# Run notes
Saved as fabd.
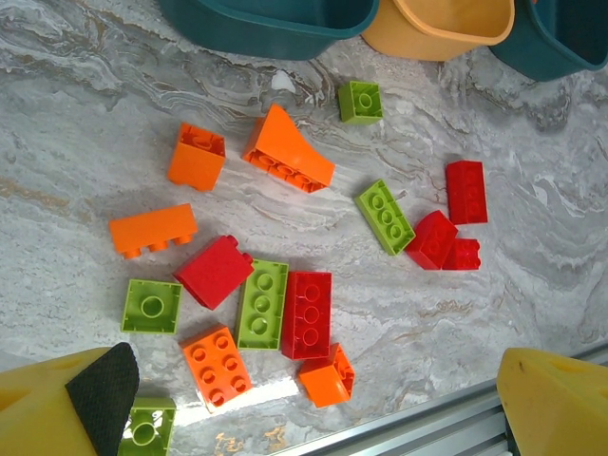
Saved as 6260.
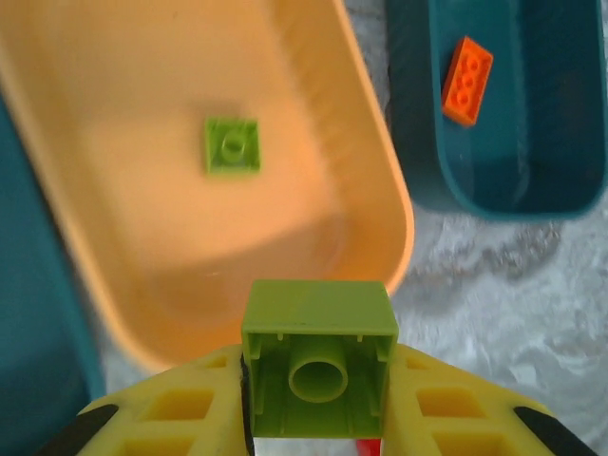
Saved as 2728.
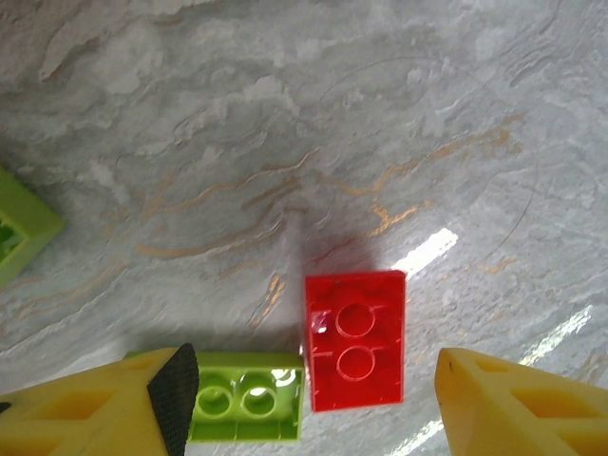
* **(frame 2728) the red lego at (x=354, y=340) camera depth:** 4.8 inches
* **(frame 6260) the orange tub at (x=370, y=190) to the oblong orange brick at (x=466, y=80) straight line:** 5.9 inches
